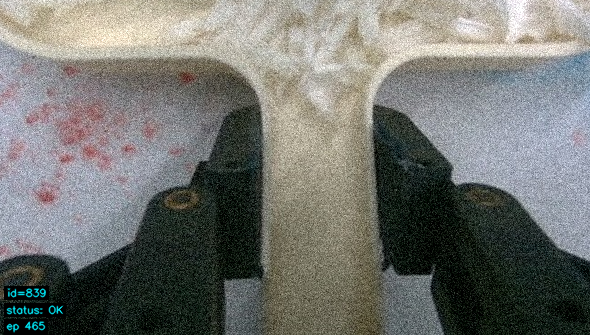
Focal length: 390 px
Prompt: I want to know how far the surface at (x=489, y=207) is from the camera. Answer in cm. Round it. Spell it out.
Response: Seven centimetres.

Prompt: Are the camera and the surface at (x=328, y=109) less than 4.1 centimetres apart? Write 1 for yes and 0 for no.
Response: 0

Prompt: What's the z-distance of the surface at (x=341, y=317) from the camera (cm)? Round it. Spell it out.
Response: Nine centimetres.

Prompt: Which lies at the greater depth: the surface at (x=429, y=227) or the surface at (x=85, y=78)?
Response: The surface at (x=85, y=78).

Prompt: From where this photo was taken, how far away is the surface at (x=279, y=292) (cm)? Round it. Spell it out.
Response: Nine centimetres.

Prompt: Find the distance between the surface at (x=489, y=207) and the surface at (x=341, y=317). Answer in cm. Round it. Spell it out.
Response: Four centimetres.

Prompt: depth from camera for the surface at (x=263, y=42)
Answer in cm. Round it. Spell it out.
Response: Ten centimetres.

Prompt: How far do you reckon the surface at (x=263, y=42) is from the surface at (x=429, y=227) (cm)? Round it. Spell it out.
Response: Six centimetres.

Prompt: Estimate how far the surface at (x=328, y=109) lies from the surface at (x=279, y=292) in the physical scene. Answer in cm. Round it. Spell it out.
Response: Four centimetres.

